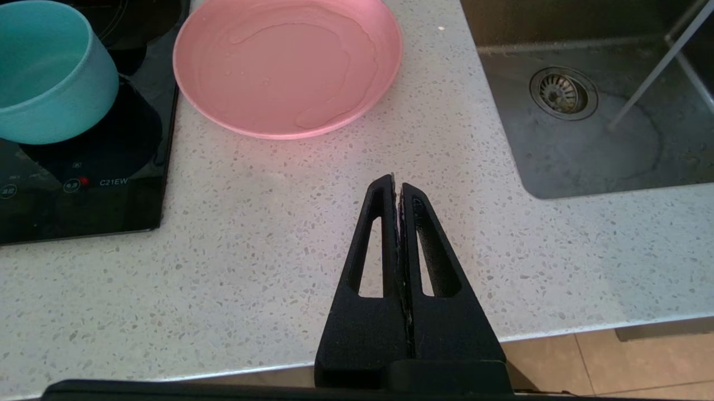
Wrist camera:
Question: What distance separates the teal bowl located at (49, 73) from the camera?
Answer: approximately 32.6 cm

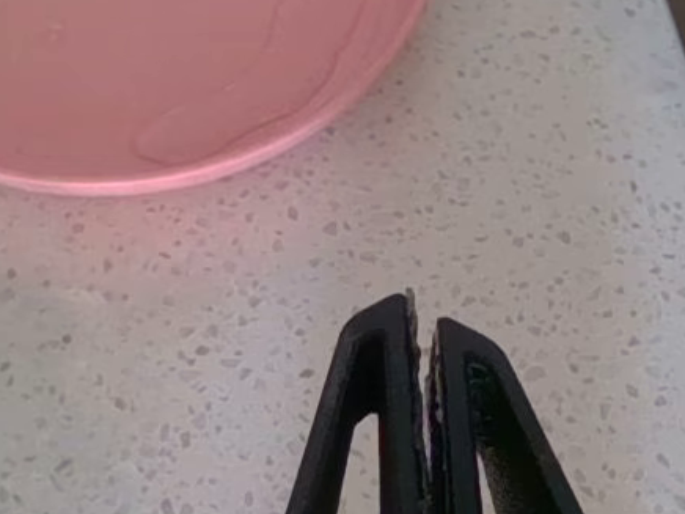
Question: What distance separates the surface at (165, 87) from the camera?
Answer: approximately 34.0 cm

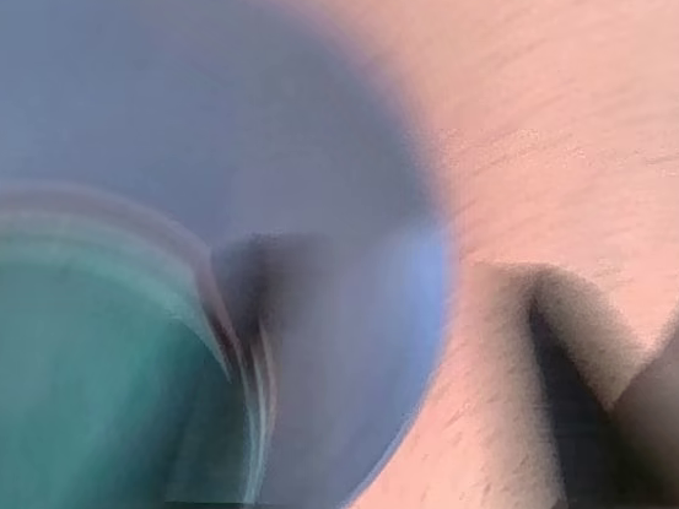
Question: What distance separates the surface at (473, 17) from the camera?
Answer: approximately 27.9 cm

